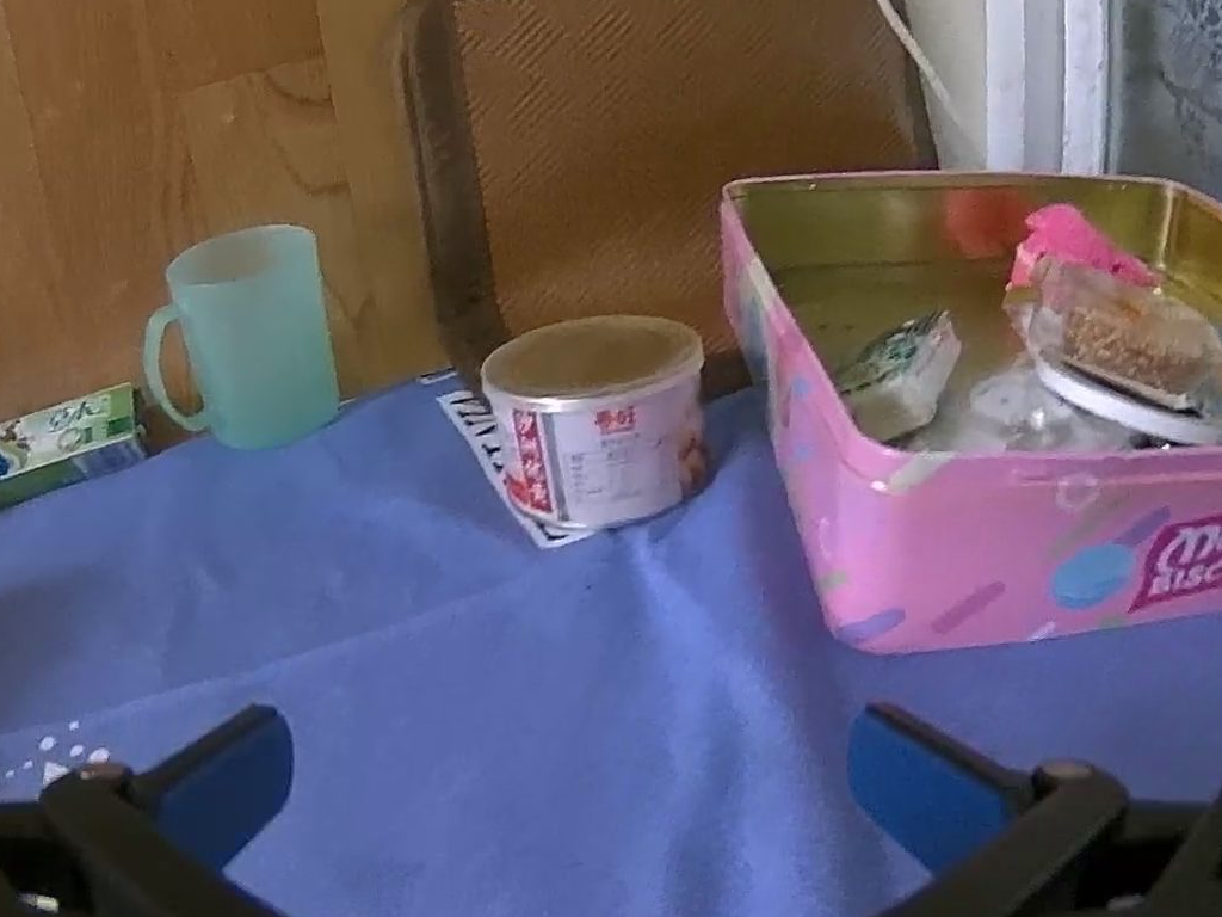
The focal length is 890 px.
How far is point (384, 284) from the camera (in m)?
0.521
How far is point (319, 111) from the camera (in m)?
0.465
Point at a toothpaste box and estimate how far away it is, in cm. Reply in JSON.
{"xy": [85, 437], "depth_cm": 43.3}
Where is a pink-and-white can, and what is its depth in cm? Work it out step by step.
Pixel: (596, 400)
Opposite edges: (507, 441), (698, 401)
Span in the image = sqrt((698 - 507)^2 + (441 - 401)^2) = 195 px
True span ≈ 7.1 cm
Depth = focal length * true span / span in the image = 890 * 7.1 / 195 = 32.4 cm
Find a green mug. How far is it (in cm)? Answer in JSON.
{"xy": [245, 297], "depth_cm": 39.9}
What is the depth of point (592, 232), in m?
0.518
